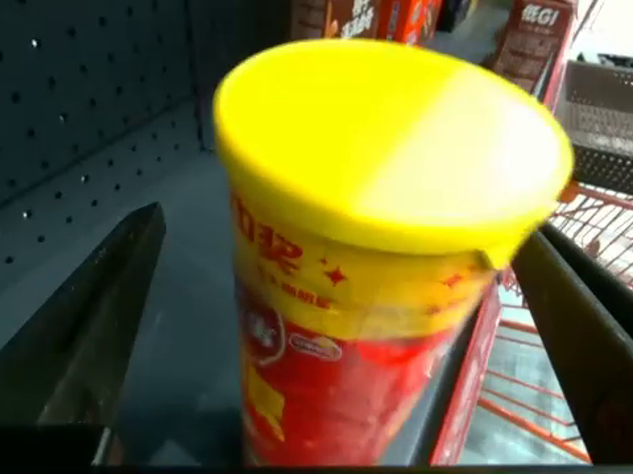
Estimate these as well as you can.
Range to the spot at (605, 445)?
8.4 centimeters
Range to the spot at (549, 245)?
10.6 centimeters
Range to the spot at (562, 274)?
9.9 centimeters
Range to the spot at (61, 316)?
8.0 centimeters
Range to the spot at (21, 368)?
6.9 centimeters
